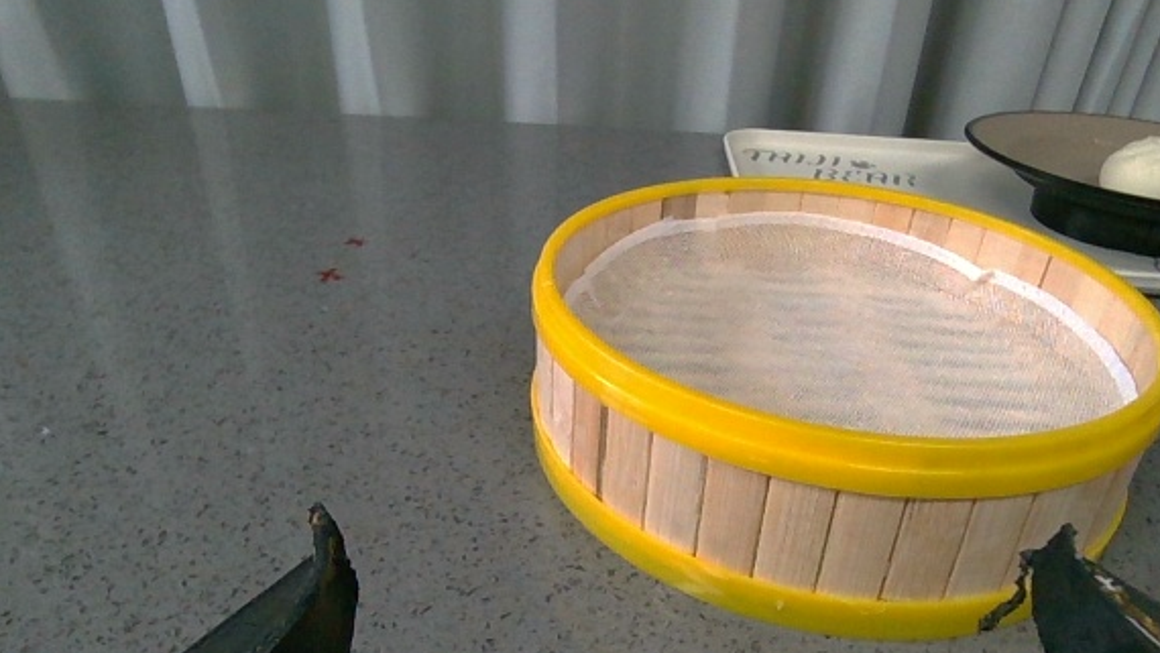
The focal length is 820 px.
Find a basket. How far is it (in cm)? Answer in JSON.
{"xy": [798, 521], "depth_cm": 21.8}
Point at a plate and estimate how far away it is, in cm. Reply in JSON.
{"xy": [1055, 151], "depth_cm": 55.6}
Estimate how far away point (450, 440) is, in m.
0.31
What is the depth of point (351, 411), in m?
0.32
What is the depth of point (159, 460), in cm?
28.9
